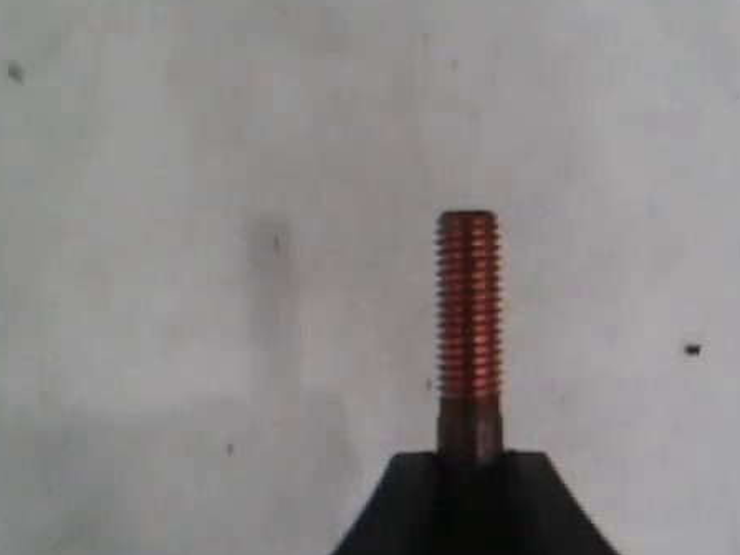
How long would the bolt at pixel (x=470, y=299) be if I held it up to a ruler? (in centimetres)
3.4cm.
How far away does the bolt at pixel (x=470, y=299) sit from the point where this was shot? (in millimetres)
114mm.
